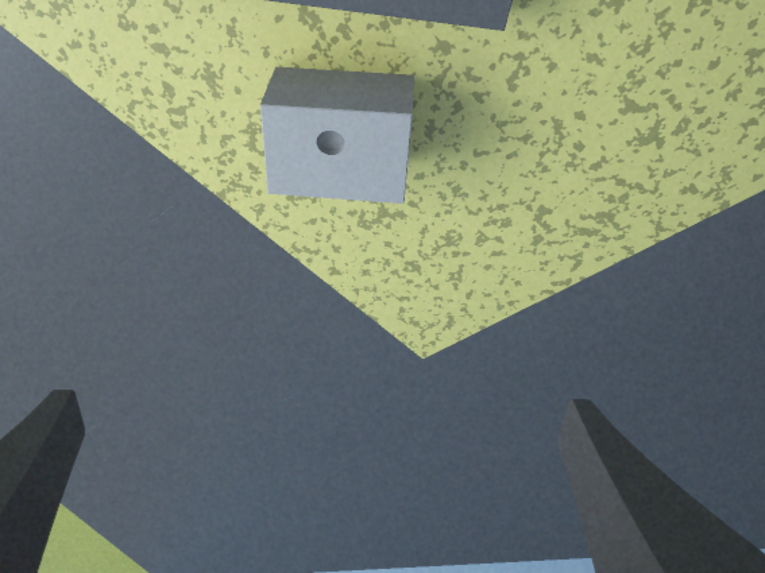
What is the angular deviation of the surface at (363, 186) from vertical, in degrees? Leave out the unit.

90

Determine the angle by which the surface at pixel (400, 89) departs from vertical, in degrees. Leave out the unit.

0

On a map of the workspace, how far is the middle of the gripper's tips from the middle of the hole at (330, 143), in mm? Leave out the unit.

52

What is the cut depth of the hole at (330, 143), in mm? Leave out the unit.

5

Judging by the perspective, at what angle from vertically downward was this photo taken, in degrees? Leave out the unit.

45

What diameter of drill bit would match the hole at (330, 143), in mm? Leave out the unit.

13

